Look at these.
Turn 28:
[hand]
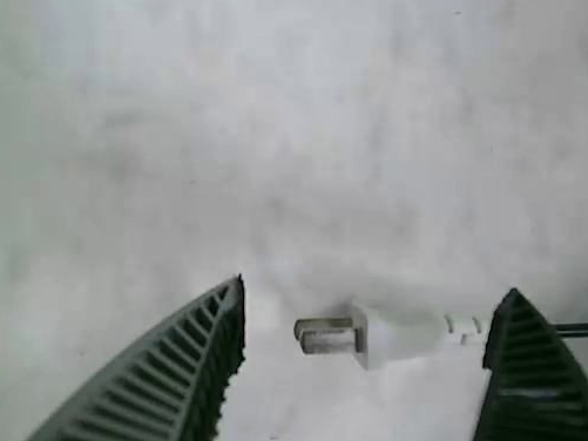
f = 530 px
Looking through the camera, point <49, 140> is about 5.6 inches away.
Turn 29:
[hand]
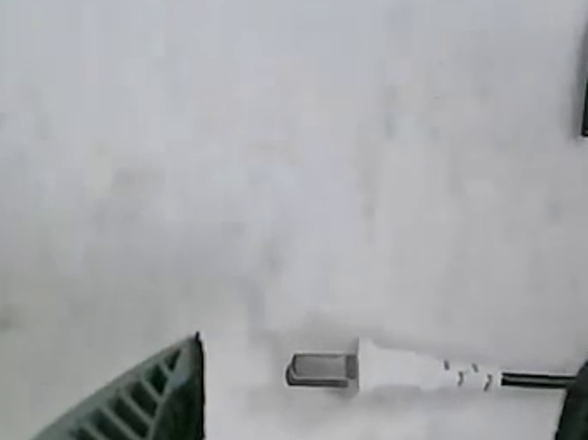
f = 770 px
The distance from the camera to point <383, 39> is 9.1 inches.
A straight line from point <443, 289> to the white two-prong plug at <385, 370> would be 1.2 inches long.
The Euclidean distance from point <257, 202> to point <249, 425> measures 2.4 inches.
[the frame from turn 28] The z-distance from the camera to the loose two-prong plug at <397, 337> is 5.4 inches.
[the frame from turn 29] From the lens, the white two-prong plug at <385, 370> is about 7.6 inches away.
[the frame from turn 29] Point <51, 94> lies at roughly 9.0 inches from the camera.
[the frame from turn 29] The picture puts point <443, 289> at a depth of 8.3 inches.
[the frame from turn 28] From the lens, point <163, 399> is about 3.5 inches away.
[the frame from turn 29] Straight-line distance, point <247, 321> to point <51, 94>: 3.6 inches.
